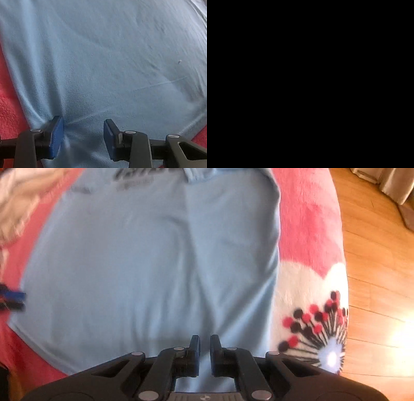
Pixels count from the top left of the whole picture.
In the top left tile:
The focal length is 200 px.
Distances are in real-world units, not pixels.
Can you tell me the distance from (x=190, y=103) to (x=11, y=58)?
0.695 ft

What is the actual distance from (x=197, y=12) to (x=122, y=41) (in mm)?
240

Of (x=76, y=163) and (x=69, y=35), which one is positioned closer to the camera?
(x=76, y=163)

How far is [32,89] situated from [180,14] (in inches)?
11.41

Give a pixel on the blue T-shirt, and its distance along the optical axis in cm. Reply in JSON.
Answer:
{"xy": [96, 22], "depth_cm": 21.7}

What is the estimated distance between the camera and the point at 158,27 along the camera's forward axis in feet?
0.882

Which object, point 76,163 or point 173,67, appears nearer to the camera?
point 76,163

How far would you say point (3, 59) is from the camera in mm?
151

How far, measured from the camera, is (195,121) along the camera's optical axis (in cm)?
22.6

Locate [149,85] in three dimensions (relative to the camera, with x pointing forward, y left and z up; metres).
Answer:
(0.216, -0.051, -0.001)

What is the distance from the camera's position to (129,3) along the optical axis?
0.868 ft

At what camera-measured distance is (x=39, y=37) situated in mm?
174

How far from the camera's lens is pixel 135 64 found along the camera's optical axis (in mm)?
219

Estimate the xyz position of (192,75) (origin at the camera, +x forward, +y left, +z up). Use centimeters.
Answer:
(25.8, -12.6, 1.0)

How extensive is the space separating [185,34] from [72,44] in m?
0.200

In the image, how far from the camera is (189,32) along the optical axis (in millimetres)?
306

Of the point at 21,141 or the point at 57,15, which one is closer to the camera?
the point at 21,141

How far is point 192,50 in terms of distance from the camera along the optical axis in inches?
11.20
